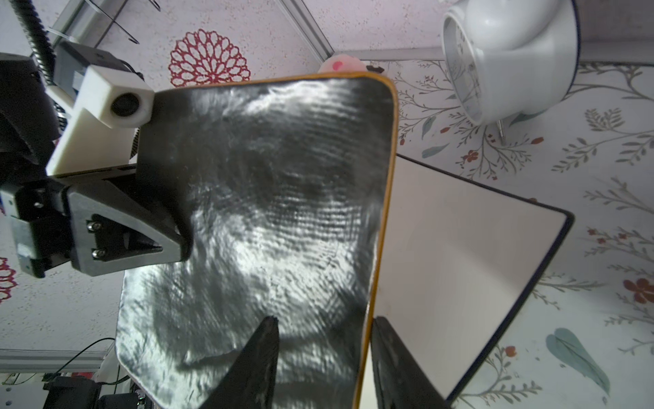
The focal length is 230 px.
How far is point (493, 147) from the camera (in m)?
0.23
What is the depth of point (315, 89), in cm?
10.2
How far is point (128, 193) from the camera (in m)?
0.18
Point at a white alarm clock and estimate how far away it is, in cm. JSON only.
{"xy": [509, 41], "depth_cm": 15.0}
